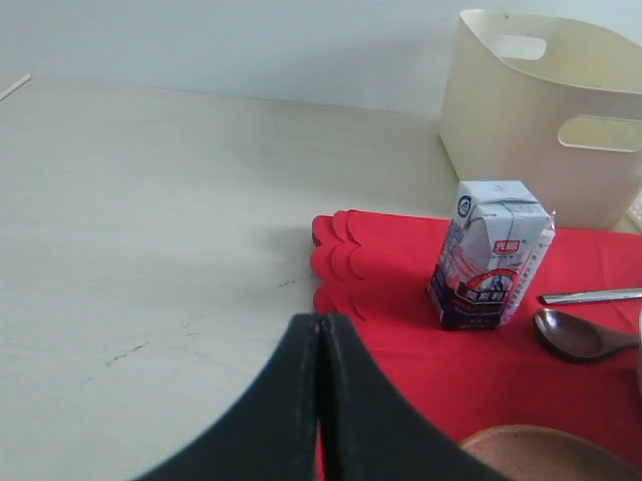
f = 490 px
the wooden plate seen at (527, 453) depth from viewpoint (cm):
27.6
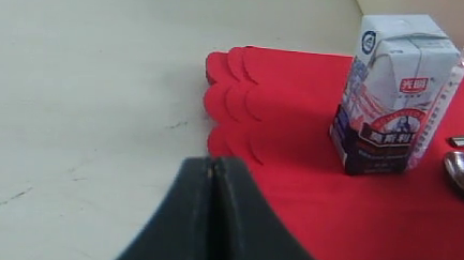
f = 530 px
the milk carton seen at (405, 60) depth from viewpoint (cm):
29.1
